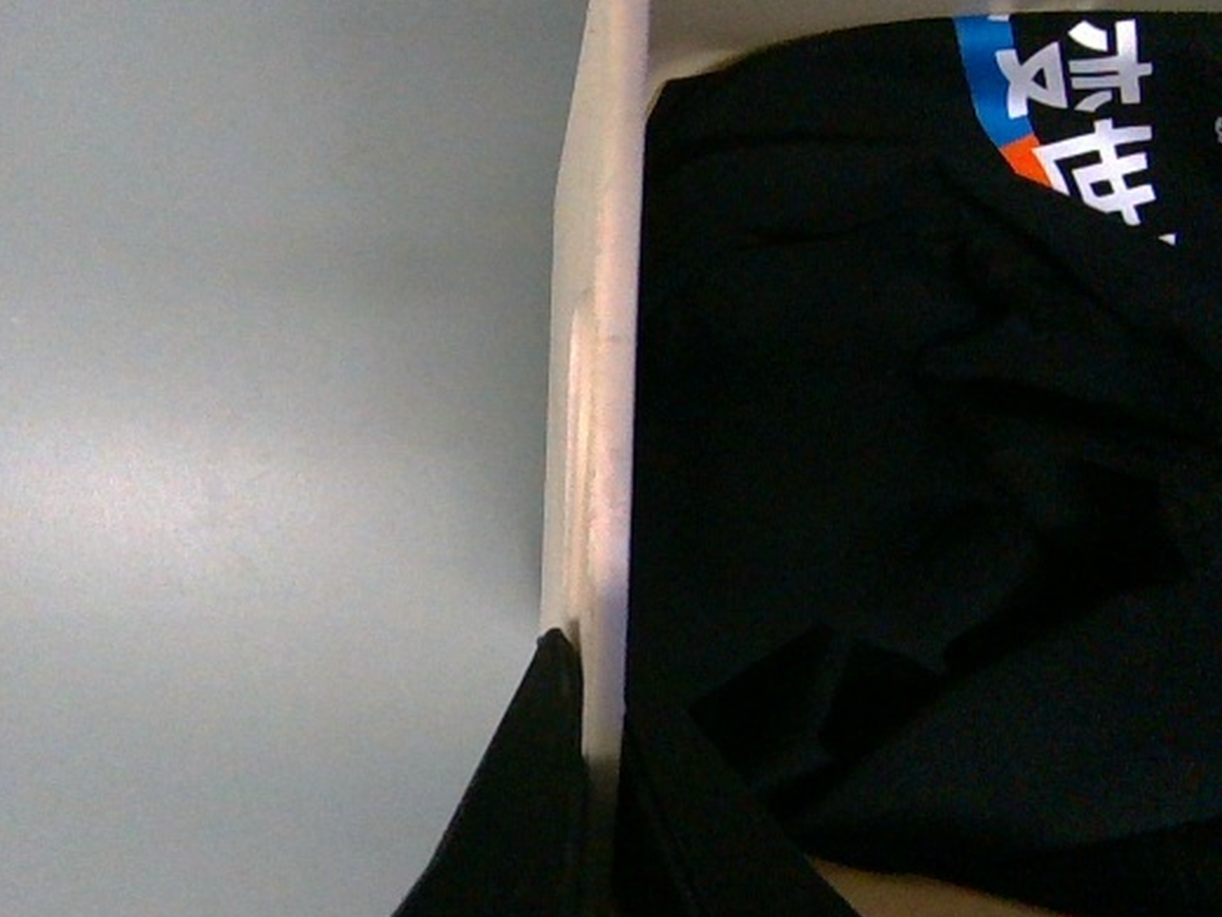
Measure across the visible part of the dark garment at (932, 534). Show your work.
Real size ≈ 23.7 cm
Endpoints: (932, 22), (932, 873)
Size in the image = 873 − 22 = 851 px
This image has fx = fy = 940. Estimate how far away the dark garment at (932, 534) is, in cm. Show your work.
Depth = focal length × real size / size in the image = 940 × 23.7 / 851 = 26.2 cm
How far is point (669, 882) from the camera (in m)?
0.07
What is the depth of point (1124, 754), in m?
0.25
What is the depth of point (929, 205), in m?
0.26
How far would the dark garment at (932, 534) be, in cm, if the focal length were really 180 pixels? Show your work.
Depth = focal length × real size / size in the image = 180 × 23.7 / 851 = 5.0 cm
